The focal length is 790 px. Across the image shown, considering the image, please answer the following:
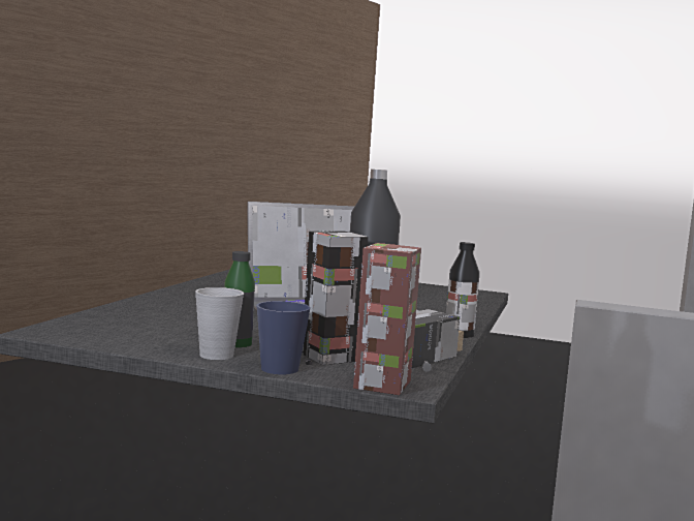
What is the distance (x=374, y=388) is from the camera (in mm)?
1131

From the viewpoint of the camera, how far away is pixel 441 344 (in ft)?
4.331

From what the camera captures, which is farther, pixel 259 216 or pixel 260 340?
pixel 259 216

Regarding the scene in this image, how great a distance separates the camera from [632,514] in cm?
243.3

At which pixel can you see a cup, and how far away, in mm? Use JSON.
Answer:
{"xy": [281, 335], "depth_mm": 1171}

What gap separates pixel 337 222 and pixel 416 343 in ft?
1.763

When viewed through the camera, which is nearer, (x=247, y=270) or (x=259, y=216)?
(x=247, y=270)

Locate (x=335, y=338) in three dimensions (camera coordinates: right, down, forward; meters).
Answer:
(-0.019, 0.125, 1.257)

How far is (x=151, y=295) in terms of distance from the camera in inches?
67.46

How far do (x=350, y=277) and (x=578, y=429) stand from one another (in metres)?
1.490

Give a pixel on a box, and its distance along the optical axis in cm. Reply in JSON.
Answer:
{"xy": [386, 317], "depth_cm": 111.4}

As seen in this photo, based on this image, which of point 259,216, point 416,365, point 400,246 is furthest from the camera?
point 259,216

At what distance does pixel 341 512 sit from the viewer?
2.799 meters

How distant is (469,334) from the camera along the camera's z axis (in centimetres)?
150.7

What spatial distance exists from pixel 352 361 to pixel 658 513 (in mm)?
1607

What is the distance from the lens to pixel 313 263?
1272 millimetres

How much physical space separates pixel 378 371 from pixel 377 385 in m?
0.020

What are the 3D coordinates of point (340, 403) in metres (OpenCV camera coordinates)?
(-0.010, 0.207, 1.138)

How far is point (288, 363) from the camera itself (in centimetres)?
118.7
